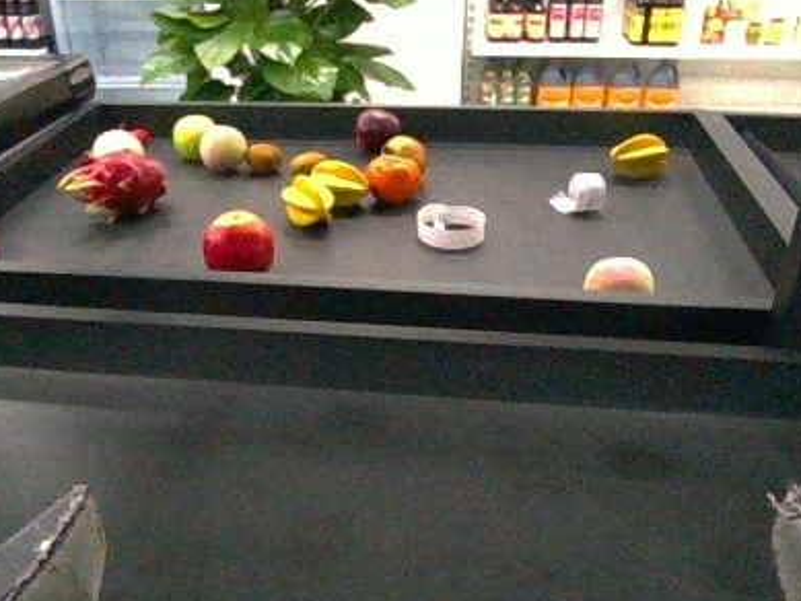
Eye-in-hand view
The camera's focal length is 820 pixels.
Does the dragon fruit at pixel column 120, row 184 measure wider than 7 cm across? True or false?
True.
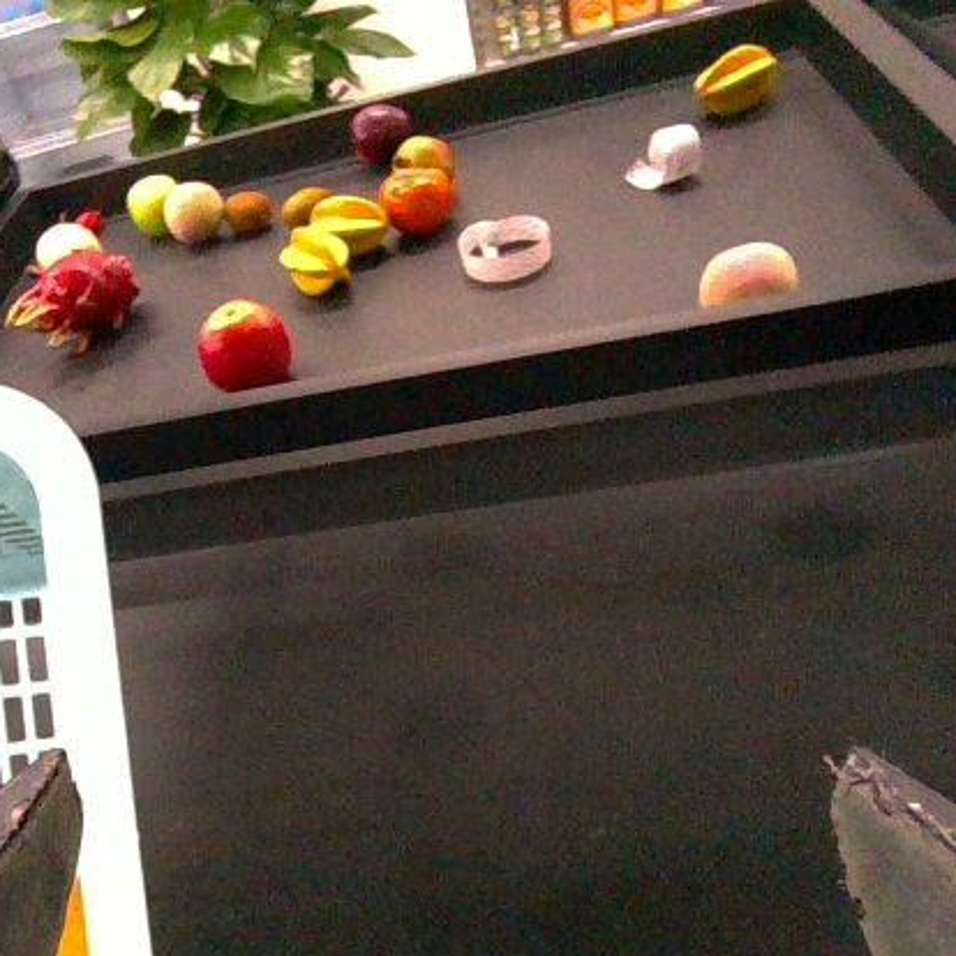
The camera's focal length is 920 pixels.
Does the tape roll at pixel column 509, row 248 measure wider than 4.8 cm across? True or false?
True.
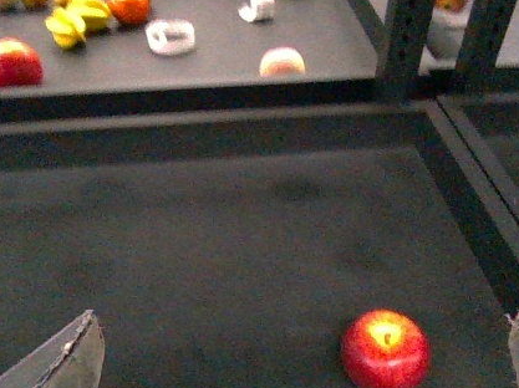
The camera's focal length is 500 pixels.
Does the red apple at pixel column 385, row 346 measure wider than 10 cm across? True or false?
False.
